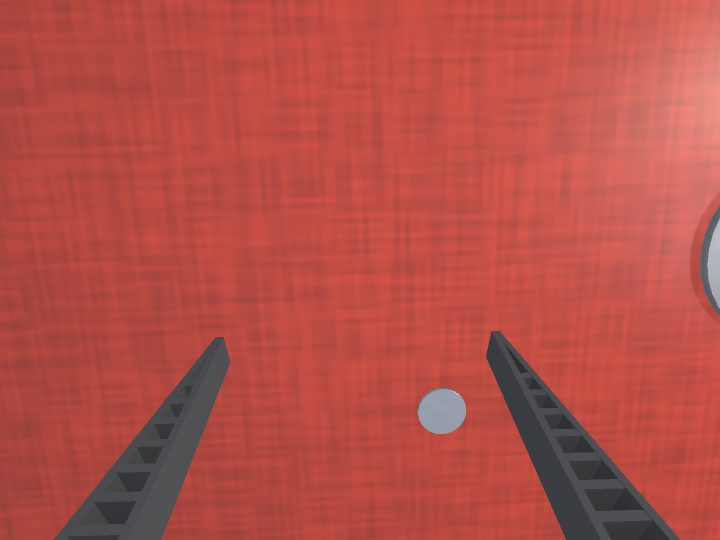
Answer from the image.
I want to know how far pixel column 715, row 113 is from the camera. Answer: Depth: 170 millimetres.
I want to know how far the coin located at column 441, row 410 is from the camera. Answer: Depth: 188 millimetres.
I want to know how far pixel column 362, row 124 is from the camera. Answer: Depth: 165 millimetres.
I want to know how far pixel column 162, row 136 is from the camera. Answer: Depth: 163 millimetres.
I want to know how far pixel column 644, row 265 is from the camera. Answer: Depth: 181 millimetres.
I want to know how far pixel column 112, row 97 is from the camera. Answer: Depth: 160 millimetres.
